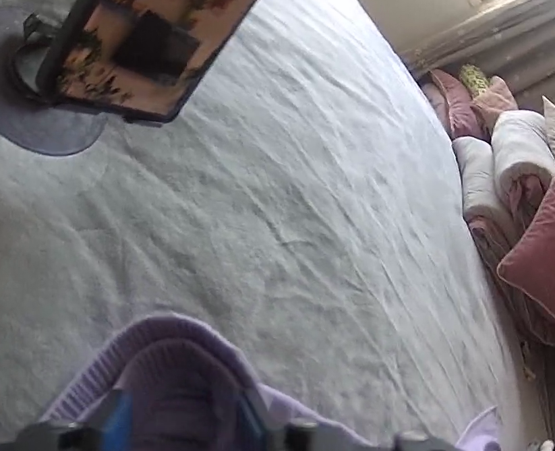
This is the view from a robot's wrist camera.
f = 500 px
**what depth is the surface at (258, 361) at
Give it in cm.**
25.2 cm

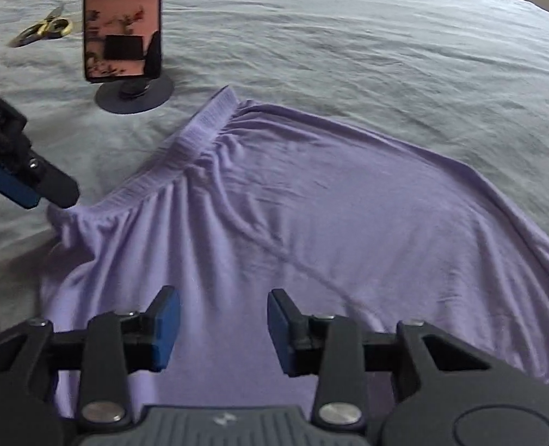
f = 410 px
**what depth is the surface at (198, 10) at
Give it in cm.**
59.2 cm

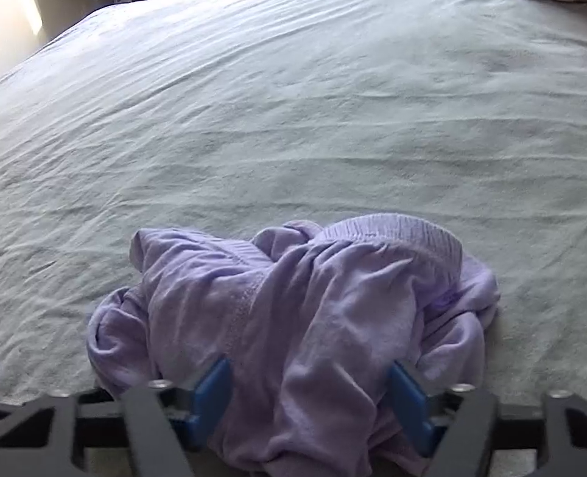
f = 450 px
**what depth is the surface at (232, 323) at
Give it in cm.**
17.8 cm

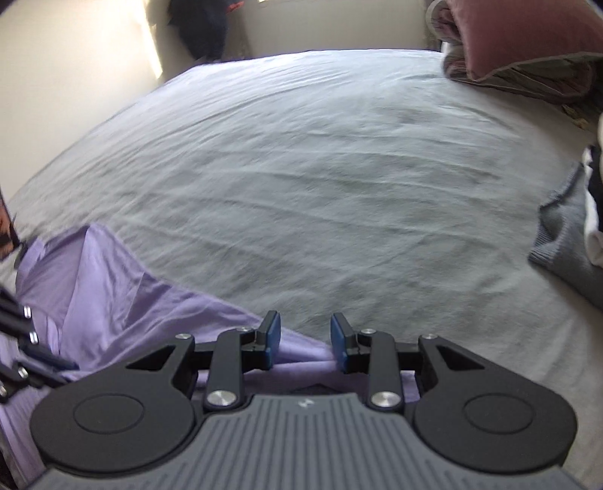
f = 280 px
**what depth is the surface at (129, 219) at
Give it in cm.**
32.7 cm

